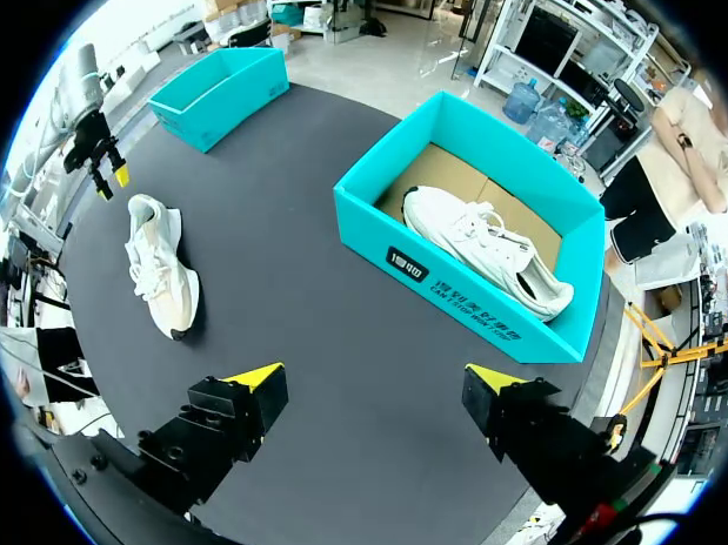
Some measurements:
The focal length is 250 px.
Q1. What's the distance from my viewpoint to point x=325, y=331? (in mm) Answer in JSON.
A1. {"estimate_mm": 349}

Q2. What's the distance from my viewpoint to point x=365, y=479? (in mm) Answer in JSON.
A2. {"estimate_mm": 279}

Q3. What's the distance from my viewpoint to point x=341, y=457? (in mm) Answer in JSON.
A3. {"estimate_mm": 291}

